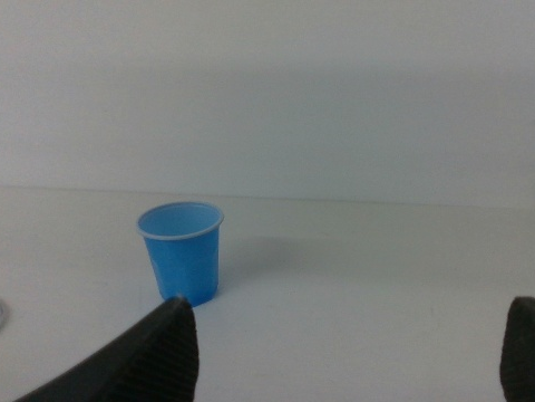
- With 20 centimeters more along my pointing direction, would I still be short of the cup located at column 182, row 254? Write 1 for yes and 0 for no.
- 1
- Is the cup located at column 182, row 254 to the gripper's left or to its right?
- left
